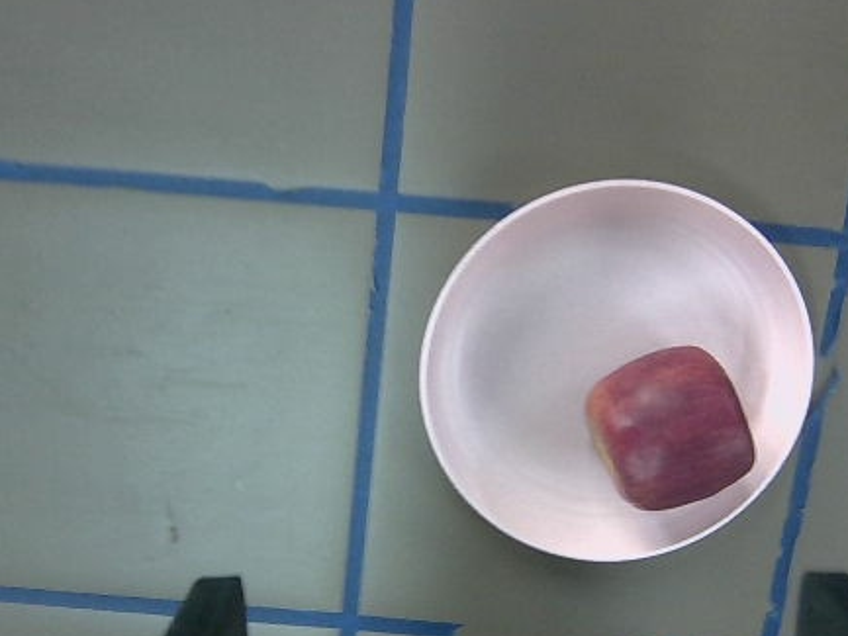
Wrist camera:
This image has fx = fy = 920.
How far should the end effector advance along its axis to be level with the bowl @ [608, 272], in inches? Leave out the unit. 10.5
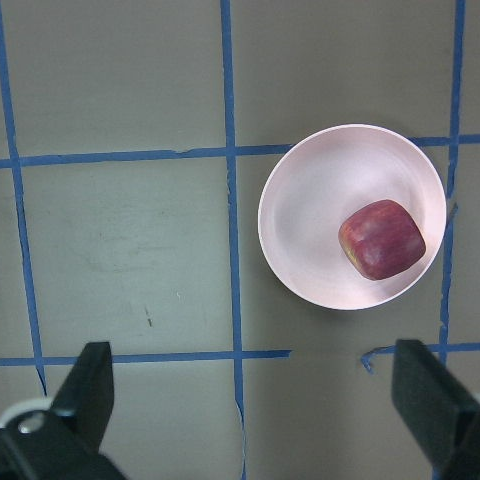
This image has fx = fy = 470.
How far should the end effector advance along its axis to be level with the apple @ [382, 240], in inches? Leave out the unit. 11.1
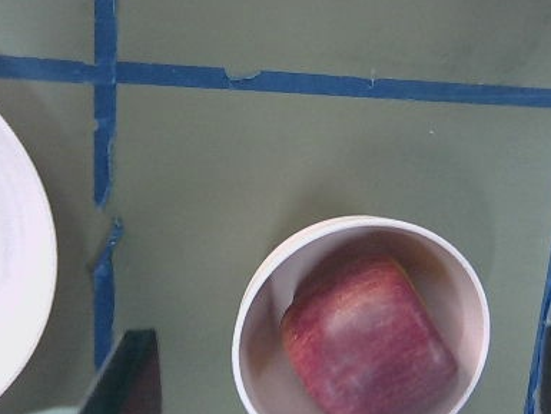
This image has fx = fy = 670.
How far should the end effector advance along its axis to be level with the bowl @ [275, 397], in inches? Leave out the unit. 5.2
